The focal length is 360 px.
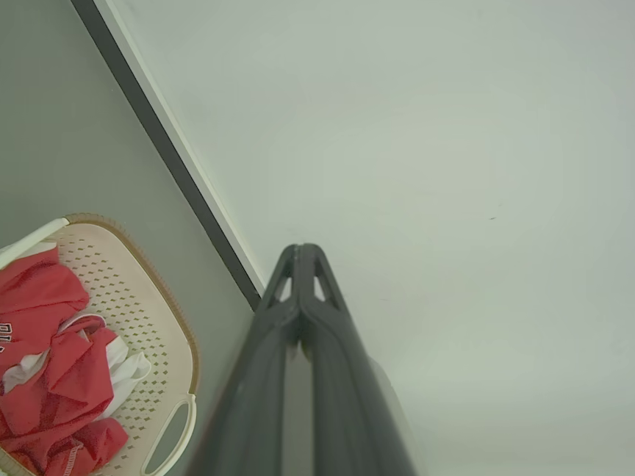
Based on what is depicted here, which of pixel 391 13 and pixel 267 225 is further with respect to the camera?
pixel 267 225

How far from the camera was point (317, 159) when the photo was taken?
25.83 inches

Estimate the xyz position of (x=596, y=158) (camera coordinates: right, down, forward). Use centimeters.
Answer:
(44.9, -12.9, 58.5)

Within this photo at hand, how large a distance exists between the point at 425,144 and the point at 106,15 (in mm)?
573

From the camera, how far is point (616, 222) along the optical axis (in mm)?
630

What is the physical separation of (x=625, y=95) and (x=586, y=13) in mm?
137

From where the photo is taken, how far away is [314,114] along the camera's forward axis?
2.018 feet

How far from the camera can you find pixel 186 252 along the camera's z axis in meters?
0.716

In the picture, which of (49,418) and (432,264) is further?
(432,264)

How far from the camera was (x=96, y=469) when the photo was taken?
15.79 inches

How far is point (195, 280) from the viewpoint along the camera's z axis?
0.724 m

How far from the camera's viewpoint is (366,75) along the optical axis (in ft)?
1.891

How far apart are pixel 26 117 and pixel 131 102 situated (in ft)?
0.667

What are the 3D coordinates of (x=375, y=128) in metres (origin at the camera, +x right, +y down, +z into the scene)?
(0.099, -0.187, 0.617)

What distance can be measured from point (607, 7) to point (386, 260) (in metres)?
0.513

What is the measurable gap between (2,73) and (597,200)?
36.36 inches

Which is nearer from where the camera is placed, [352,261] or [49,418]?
[49,418]

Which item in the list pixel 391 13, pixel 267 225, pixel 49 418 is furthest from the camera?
pixel 267 225

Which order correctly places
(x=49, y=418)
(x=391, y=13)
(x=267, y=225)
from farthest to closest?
1. (x=267, y=225)
2. (x=391, y=13)
3. (x=49, y=418)

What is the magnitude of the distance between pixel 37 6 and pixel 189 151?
309 mm

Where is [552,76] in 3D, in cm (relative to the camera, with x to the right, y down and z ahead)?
(34.6, -24.0, 53.6)

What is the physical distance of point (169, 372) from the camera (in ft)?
1.597

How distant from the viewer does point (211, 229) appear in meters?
0.758
